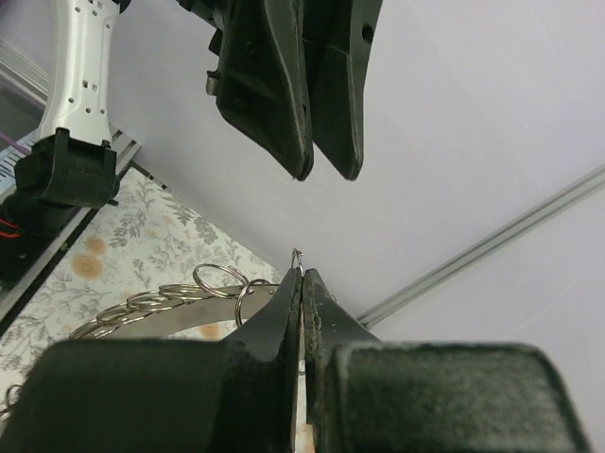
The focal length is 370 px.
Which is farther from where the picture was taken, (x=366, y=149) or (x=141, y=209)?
(x=366, y=149)

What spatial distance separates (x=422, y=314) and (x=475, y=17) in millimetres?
652

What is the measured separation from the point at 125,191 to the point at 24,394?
670 millimetres

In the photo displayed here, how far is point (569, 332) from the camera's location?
2.186 ft

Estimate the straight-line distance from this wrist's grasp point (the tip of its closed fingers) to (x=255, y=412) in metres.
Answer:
0.107

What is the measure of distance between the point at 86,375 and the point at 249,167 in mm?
756

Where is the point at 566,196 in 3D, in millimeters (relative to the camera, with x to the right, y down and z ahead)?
(576, -75, 808)

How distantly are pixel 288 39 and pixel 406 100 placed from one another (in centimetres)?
58.0

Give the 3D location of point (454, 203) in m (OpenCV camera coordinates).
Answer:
(0.334, -0.062, 0.830)

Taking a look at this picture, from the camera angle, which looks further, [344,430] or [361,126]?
[361,126]

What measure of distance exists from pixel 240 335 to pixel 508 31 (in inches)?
29.47

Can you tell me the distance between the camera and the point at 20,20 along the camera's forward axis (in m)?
0.601

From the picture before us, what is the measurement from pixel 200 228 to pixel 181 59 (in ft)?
1.007

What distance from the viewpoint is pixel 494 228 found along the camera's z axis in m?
0.874

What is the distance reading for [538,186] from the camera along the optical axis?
0.808 meters

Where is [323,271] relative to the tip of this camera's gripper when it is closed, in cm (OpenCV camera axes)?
(4.6, 8.5, 79.2)

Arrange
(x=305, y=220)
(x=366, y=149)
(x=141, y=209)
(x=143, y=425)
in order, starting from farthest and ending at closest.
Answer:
(x=305, y=220), (x=366, y=149), (x=141, y=209), (x=143, y=425)

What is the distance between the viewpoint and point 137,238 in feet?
1.933

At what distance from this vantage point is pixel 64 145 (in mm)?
389

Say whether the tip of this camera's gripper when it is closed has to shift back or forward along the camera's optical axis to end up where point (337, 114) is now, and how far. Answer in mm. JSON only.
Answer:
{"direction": "forward", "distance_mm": 39}

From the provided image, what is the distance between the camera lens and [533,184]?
80.4 cm

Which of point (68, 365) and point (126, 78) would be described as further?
point (126, 78)

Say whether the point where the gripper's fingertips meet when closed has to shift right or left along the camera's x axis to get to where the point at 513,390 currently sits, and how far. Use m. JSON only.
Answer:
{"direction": "right", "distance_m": 0.019}

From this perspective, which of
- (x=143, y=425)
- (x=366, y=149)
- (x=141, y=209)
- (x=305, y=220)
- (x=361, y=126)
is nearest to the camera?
(x=143, y=425)

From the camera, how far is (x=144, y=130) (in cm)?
71.6

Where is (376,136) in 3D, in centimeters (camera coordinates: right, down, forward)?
(14.1, -18.7, 73.3)

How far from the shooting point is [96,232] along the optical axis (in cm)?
53.8
